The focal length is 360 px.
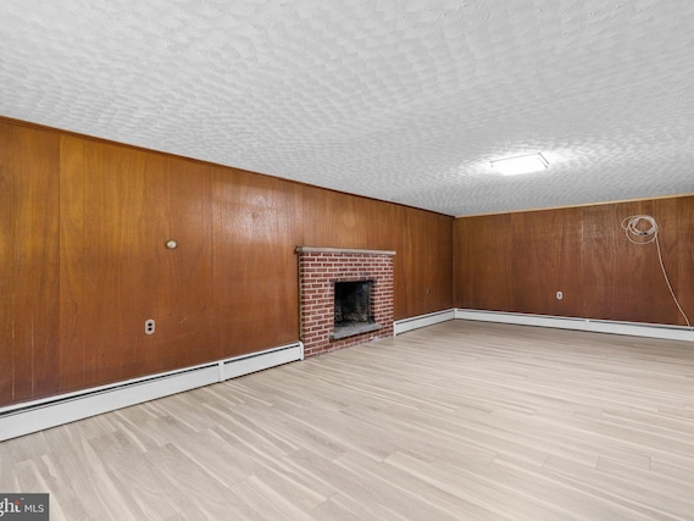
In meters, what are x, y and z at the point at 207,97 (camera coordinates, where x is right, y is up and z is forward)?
(-0.80, 0.95, 2.11)

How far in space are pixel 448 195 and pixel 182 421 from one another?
4.18 m

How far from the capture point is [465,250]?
713 centimetres

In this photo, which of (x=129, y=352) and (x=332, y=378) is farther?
(x=332, y=378)

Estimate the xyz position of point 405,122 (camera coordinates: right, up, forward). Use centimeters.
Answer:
(41, 95, 248)

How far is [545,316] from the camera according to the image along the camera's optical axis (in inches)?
243

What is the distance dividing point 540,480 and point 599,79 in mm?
2103

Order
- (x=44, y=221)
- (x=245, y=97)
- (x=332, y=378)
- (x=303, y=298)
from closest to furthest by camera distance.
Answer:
1. (x=245, y=97)
2. (x=44, y=221)
3. (x=332, y=378)
4. (x=303, y=298)

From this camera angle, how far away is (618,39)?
59.4 inches

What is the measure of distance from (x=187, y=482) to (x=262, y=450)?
1.46ft

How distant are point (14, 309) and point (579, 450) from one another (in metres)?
3.72

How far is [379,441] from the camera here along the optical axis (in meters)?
2.30

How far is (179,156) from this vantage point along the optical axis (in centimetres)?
328

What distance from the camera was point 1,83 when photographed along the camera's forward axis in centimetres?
196

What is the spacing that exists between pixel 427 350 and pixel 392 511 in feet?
10.2

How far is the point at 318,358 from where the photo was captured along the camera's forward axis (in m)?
4.34

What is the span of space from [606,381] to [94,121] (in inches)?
187

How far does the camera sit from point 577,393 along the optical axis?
3.05 m

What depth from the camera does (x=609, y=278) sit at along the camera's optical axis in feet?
18.2

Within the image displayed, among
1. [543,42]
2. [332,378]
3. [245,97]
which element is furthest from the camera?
[332,378]

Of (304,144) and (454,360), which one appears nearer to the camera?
(304,144)

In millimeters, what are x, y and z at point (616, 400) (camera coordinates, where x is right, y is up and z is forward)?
(2185, -1135, 2869)

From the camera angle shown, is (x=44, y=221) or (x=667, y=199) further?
(x=667, y=199)
